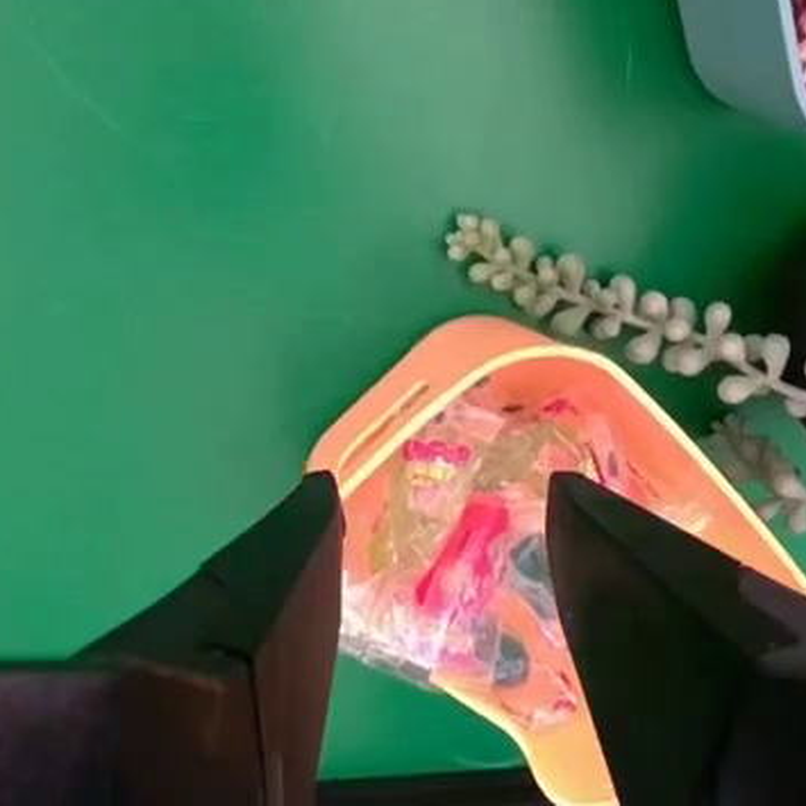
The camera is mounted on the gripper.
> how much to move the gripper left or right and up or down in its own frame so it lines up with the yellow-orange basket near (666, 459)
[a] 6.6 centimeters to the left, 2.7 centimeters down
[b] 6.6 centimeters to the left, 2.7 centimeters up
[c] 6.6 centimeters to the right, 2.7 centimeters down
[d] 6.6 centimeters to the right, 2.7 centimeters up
c
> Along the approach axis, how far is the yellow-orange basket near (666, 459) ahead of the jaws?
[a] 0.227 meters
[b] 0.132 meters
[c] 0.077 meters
c
